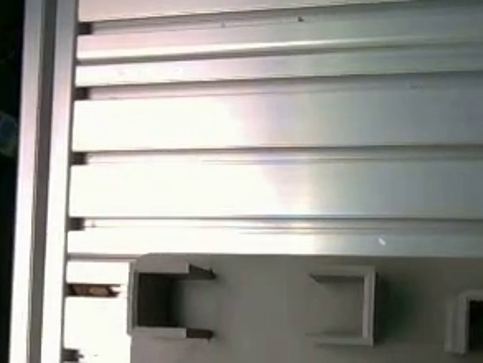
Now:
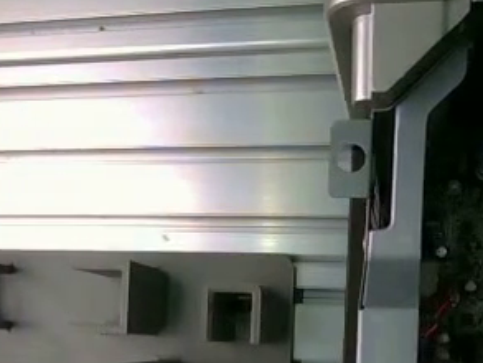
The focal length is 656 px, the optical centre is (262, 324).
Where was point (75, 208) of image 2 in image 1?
[277, 210]
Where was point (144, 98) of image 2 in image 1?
[354, 93]
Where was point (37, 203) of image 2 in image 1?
[233, 205]
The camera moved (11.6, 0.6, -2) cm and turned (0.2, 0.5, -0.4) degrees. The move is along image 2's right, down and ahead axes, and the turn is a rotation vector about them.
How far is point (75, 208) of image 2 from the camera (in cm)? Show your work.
Same point in image 1: (277, 210)
Lens distortion: small
With the camera's turn undone = (277, 210) rotated by (-0.2, -0.5, 0.4) degrees = (272, 212)
Parallax in x = 272 - 75 = 197 px
Pixels from centre = 272 - 262 = 10 px
Depth = (focal length · move right - pixels from centre · move ahead) / parallax = (656 · 11.6 - 10 · (-2)) / 197 = (7609.6 - (-20)) / 197 = 7629.6 / 197 = 38.7 cm
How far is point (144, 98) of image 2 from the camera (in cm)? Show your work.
Same point in image 1: (354, 93)
Lens distortion: small
With the camera's turn undone = (354, 93) rotated by (-0.2, -0.5, 0.4) degrees = (350, 96)
Parallax in x = 350 - 144 = 206 px
Pixels from centre = 350 - 262 = 88 px
Depth = (focal length · move right - pixels from centre · move ahead) / parallax = (656 · 11.6 - 88 · (-2)) / 206 = (7609.6 - (-176)) / 206 = 7785.6 / 206 = 37.8 cm
